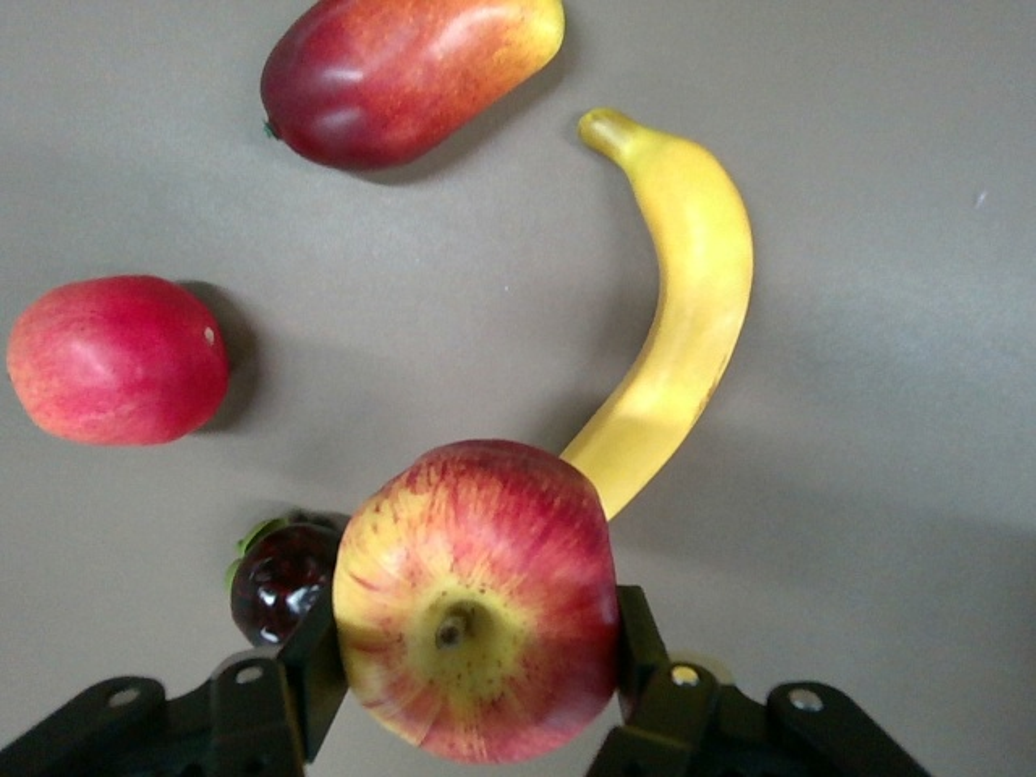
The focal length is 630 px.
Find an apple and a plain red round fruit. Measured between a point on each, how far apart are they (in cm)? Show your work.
Apple: pixel (473, 586), depth: about 12.9 cm
Plain red round fruit: pixel (117, 360), depth: about 24.0 cm
Gap in the image plane: about 15.5 cm
Depth gap = 24.0 - 12.9 = 11.1 cm
Straight-line distance = sqrt(gap in the image plane^2 + depth gap^2) = sqrt(15.5^2 + 11.1^2) = 19.1 cm
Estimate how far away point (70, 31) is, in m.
0.28
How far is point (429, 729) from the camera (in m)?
0.13
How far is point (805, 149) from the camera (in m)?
0.27
